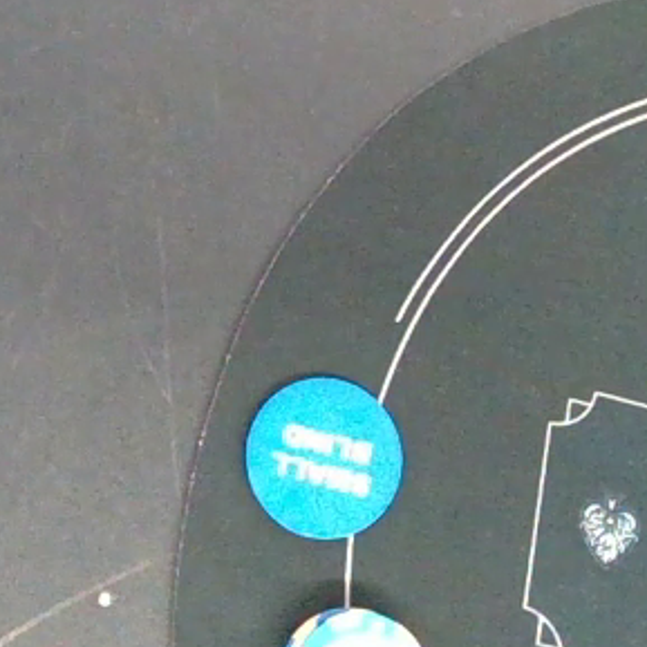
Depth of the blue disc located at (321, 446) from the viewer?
27.0 cm
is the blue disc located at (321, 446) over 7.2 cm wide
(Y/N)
N
